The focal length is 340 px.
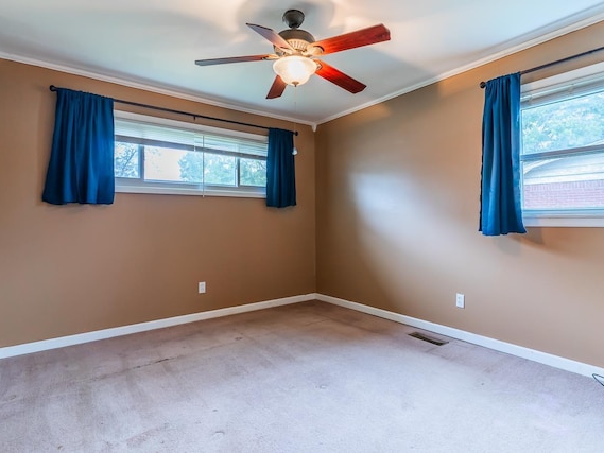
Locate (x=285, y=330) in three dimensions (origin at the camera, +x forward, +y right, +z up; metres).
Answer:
(3.46, -0.17, -1.04)

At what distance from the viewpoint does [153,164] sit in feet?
11.8

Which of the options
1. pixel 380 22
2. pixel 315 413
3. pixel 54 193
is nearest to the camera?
pixel 315 413

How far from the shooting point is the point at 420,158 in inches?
136

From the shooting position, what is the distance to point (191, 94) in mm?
3784

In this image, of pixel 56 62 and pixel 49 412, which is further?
pixel 56 62

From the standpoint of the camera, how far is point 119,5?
2.27 m

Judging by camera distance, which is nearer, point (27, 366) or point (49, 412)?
point (49, 412)

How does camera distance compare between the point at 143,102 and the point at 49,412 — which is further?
the point at 143,102

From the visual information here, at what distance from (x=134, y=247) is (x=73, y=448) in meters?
2.05

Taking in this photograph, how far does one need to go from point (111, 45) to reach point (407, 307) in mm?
3574

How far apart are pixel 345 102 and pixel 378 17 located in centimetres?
166

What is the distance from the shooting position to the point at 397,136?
3.71 meters

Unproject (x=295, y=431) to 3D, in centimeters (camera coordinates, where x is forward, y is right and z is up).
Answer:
(182, -3, -108)

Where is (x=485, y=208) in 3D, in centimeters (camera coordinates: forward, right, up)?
(278, 151, 15)

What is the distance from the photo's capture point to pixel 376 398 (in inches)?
84.1

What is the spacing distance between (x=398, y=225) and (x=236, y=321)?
206 centimetres

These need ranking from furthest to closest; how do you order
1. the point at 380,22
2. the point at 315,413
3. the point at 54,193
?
the point at 54,193
the point at 380,22
the point at 315,413

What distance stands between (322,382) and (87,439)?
135cm

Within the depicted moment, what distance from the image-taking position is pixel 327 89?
11.8ft

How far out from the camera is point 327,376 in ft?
8.05

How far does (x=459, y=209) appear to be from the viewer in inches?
124

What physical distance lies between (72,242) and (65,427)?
1787 mm
